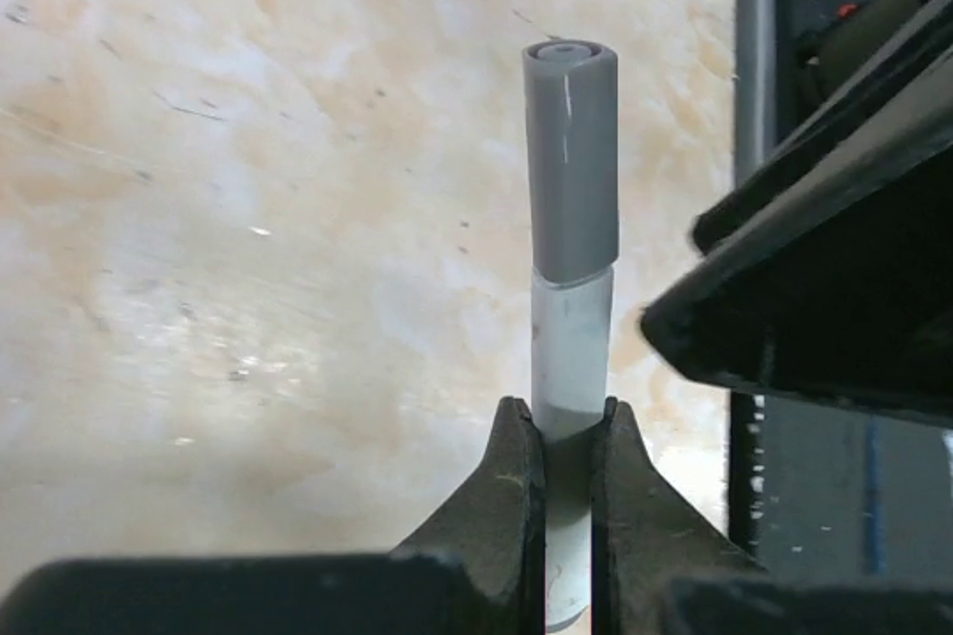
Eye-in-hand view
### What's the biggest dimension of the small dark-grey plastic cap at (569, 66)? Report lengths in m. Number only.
0.031

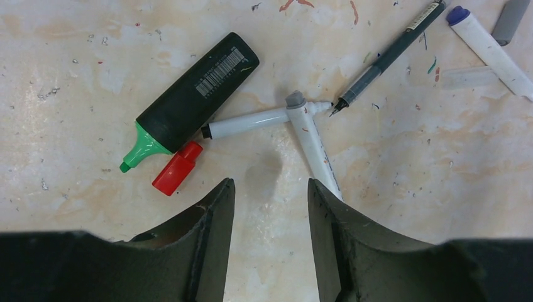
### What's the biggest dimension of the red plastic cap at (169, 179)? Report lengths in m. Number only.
0.034

